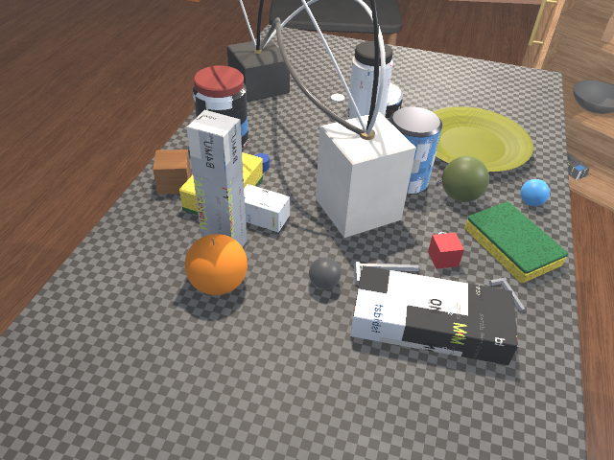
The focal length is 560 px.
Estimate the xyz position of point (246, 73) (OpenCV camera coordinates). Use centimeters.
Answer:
(-10.6, -27.2, 96.8)

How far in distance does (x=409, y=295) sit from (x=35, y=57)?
246.5cm

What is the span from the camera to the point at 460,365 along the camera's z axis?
0.62m

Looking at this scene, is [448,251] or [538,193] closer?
[448,251]

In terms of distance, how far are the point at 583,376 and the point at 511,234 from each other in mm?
874

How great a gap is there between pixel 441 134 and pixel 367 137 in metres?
0.29

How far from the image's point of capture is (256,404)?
1.898 feet

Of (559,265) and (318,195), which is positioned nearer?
(559,265)

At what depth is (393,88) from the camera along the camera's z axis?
0.99m

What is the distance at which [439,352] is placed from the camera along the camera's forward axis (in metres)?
0.63

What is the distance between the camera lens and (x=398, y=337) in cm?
62.8

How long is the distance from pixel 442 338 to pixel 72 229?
1.42 m

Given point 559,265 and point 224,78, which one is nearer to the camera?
point 559,265

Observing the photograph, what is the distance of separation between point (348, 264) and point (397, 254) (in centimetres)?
6.9

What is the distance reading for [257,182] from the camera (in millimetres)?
833

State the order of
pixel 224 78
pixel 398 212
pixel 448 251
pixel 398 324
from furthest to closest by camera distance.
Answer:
1. pixel 224 78
2. pixel 398 212
3. pixel 448 251
4. pixel 398 324

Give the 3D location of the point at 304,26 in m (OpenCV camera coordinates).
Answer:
(-0.008, -0.661, 1.811)

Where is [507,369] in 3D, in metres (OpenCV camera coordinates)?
(0.222, 0.155, 0.620)

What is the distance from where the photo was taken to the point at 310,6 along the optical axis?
1.90m

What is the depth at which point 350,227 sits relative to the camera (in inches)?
29.57

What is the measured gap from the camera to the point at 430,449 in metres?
0.55

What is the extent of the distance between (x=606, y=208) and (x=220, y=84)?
157.4cm

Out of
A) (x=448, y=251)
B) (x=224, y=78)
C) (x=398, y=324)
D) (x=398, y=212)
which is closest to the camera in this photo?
(x=398, y=324)
